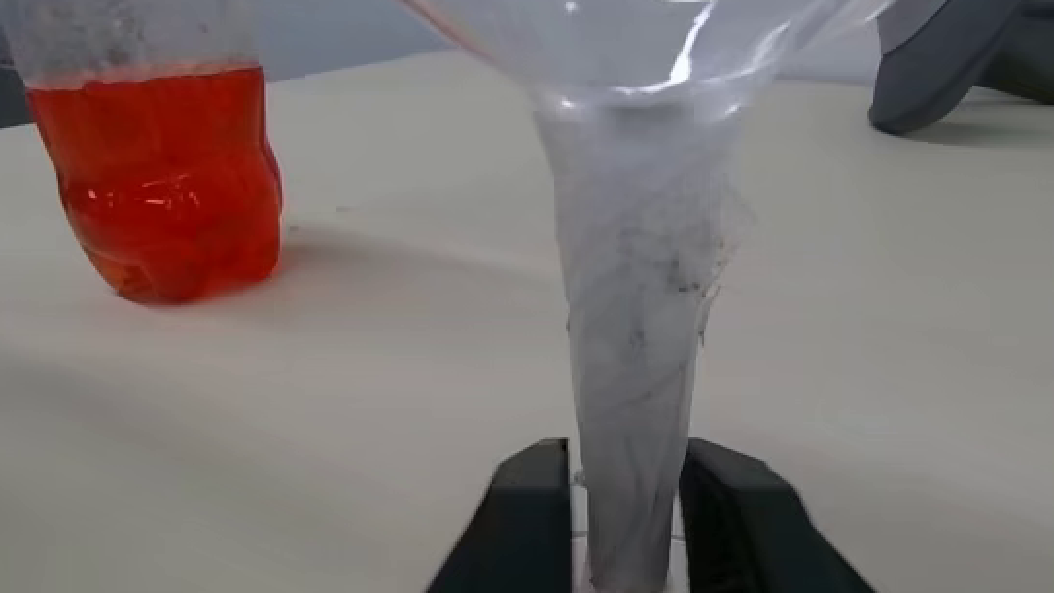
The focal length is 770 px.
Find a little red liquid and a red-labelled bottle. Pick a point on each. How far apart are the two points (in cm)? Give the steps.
Little red liquid: pixel (162, 158), depth ≈ 23.8 cm
Red-labelled bottle: pixel (129, 35), depth ≈ 22.5 cm
Gap in the image plane ≈ 3.3 cm
Depth gap = 23.8 - 22.5 = 1.3 cm
Straight-line distance = √(gap in the image plane² + depth gap²) = √(3.3² + 1.3²) = 3.5 cm
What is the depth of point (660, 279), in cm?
7.1
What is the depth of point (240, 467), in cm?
17.5
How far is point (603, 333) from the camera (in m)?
0.075
